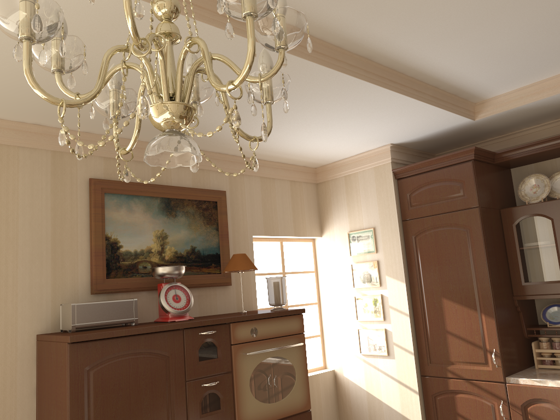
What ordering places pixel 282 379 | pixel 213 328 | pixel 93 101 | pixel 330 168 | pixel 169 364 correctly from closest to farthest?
1. pixel 93 101
2. pixel 169 364
3. pixel 213 328
4. pixel 282 379
5. pixel 330 168

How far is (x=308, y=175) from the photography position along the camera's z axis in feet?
13.7

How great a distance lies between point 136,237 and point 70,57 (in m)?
2.26

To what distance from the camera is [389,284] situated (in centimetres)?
364

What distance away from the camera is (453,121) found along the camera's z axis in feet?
10.6

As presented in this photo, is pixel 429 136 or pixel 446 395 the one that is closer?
pixel 446 395

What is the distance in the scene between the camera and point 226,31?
73 centimetres

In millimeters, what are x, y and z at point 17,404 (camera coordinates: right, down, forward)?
(-1333, 986, 2460)

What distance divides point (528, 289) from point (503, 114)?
3.82 feet

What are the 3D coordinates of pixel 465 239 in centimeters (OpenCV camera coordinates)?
(124, 20, 326)

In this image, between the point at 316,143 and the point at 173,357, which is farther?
the point at 316,143

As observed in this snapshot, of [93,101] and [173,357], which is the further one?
[173,357]

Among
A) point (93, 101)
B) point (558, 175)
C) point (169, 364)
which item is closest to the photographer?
point (93, 101)

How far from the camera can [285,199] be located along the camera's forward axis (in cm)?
397

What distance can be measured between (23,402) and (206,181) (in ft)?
5.71

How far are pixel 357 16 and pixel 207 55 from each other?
4.87 ft

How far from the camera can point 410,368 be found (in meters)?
3.47

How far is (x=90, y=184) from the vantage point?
2888 millimetres

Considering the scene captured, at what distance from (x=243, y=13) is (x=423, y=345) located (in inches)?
126

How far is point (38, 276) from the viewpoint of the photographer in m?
2.63

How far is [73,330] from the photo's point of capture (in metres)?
2.48

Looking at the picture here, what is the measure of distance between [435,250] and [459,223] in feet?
0.86

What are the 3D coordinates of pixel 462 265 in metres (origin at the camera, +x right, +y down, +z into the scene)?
(1.23, 0.37, 3.26)
